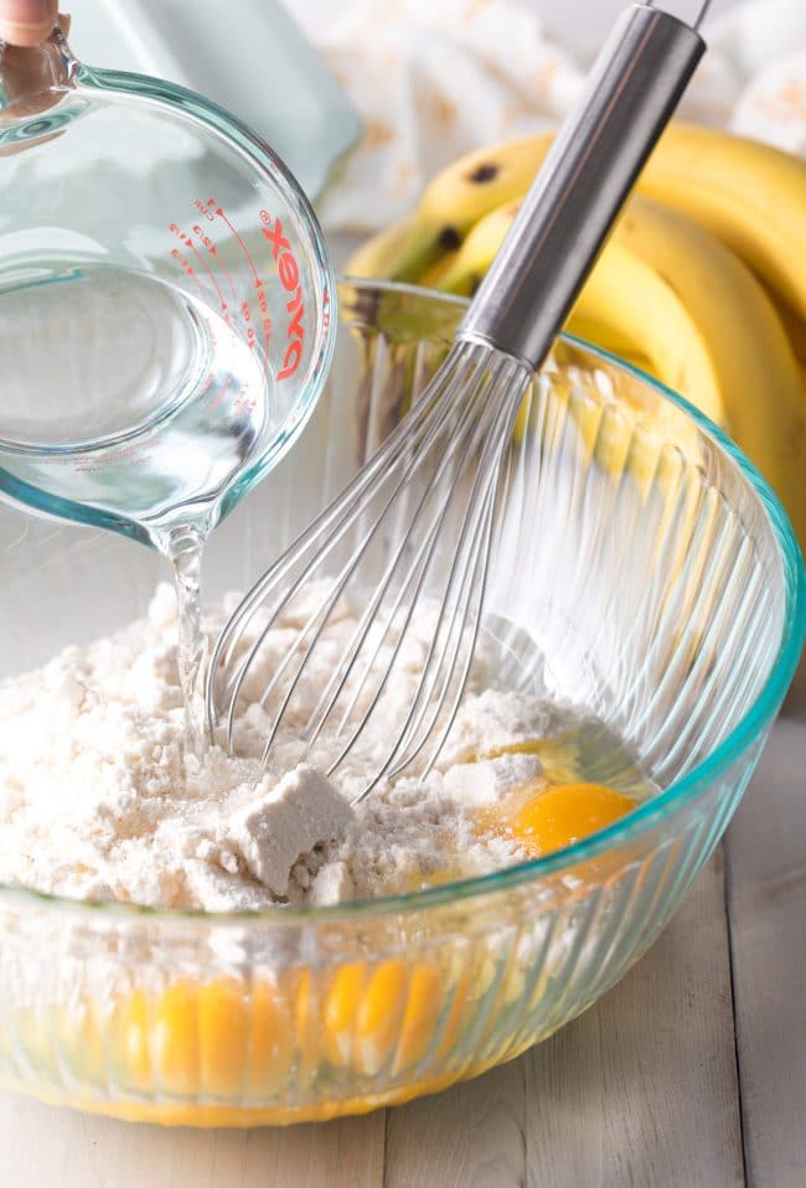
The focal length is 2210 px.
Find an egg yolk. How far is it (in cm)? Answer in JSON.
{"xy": [566, 815], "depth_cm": 66.8}
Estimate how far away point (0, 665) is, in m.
0.774
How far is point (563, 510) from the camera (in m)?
0.789
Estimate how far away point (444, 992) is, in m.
0.573
